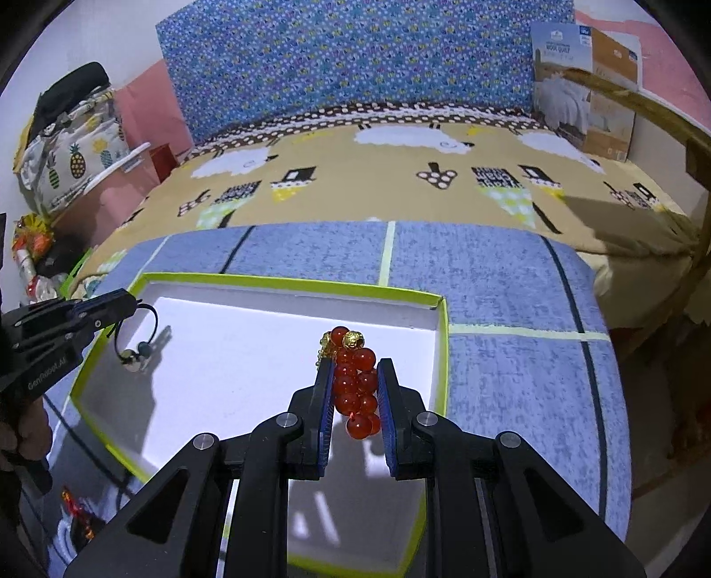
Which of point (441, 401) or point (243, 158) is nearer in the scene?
point (441, 401)

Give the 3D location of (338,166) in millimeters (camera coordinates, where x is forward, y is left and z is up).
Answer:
(557, 34, 293)

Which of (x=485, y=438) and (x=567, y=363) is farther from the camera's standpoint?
(x=567, y=363)

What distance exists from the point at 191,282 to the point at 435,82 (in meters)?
1.20

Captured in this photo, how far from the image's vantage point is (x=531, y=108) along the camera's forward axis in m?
0.82

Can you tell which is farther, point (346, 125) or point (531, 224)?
point (346, 125)

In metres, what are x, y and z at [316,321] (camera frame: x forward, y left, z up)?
(0.190, 0.026, -0.016)

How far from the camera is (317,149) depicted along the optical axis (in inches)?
26.13

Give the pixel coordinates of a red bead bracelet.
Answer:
(353,383)

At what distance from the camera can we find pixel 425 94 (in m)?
0.90

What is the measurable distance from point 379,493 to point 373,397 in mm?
58

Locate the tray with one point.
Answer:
[222,371]

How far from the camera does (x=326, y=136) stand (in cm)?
74.7

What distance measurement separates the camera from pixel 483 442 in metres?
0.07

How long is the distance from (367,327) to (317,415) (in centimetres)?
10.8

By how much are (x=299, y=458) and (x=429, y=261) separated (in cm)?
18.3

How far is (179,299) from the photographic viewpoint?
0.23 m

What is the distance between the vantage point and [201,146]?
1012 millimetres

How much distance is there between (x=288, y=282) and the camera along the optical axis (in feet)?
0.58
